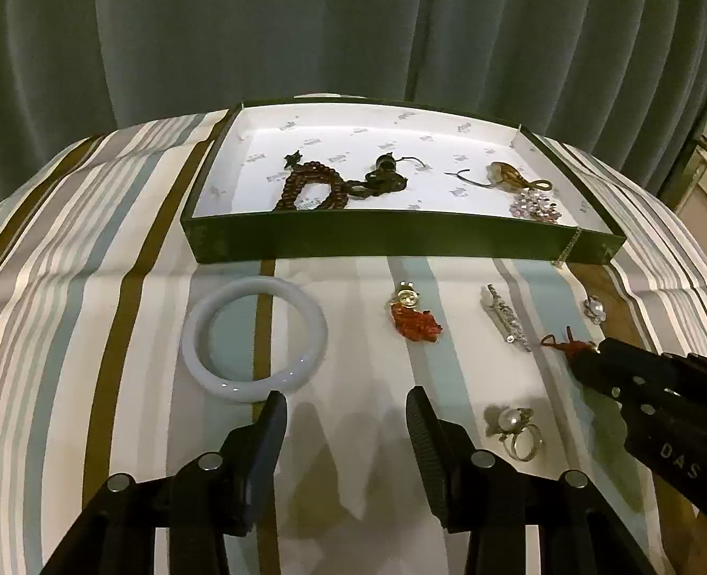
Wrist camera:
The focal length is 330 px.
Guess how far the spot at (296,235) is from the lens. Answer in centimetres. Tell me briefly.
Around 17.7 cm.
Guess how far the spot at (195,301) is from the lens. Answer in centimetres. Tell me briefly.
Around 16.5 cm.
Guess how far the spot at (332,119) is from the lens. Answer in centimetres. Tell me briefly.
Around 31.6 cm.
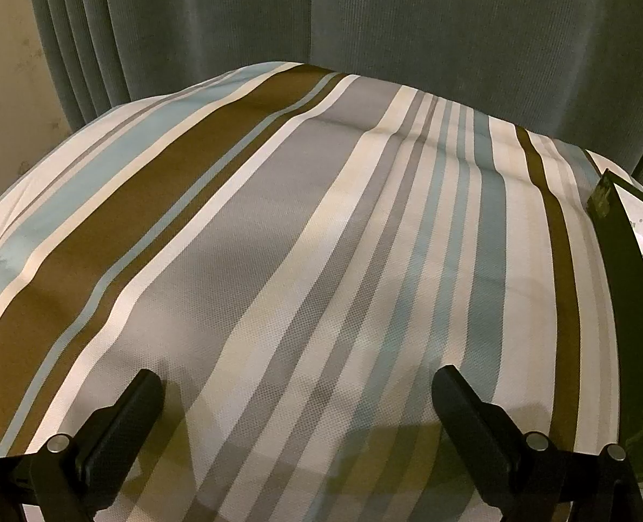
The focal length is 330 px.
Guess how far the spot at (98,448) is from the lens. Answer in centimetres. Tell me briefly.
Around 5.7 cm.
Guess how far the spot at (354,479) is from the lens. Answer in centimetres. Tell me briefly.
Around 9.1 cm.
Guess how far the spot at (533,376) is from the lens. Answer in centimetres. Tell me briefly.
Around 11.5 cm.
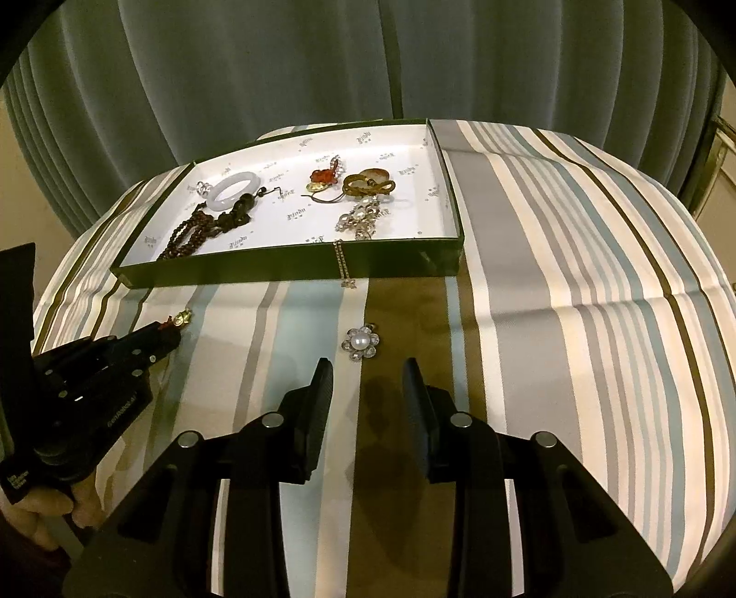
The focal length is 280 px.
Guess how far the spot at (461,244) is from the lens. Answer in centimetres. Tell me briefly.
Around 15.7 cm.
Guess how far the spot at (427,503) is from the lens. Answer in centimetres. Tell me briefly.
Around 10.7 cm.
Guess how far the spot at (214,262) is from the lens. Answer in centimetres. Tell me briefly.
Around 18.2 cm.
